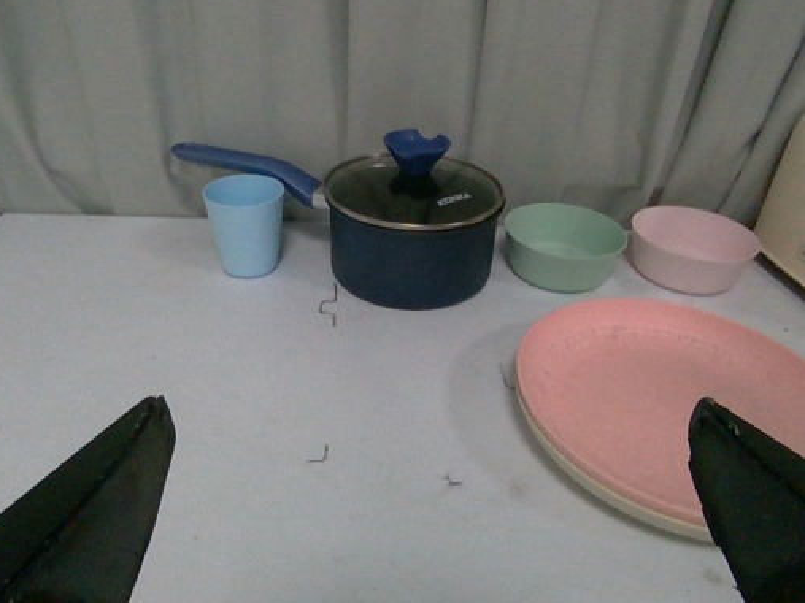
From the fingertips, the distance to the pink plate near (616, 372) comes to 0.445 m.
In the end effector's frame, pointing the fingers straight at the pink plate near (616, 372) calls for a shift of 0.194 m to the right and 0.250 m down.
